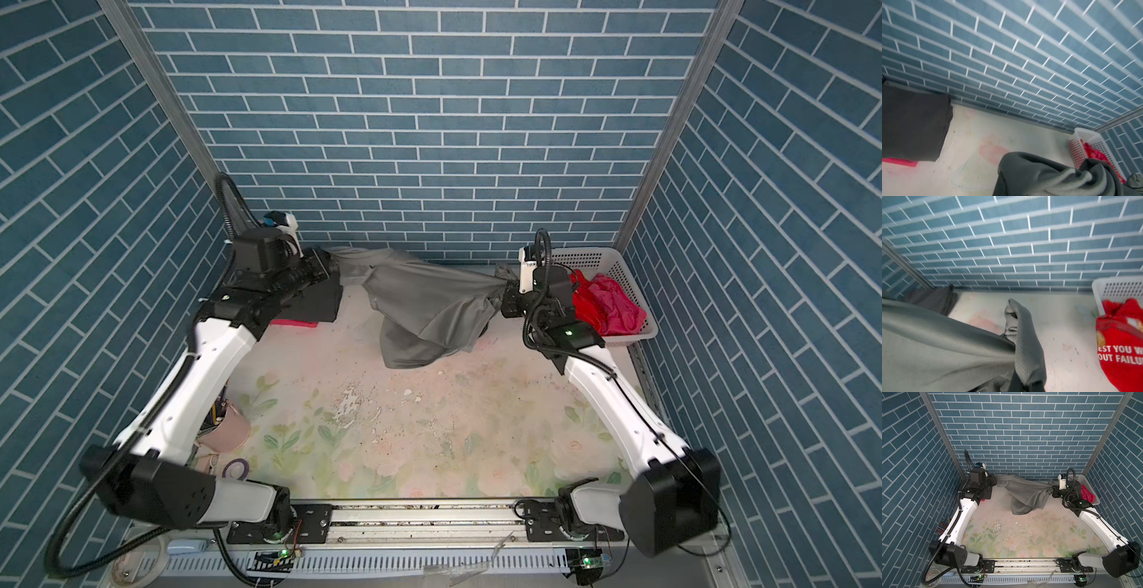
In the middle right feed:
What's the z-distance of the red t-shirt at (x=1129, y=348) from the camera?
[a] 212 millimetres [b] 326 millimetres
a
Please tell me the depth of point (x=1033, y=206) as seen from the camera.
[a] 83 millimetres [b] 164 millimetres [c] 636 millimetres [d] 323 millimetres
d
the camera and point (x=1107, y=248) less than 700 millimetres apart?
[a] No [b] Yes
b
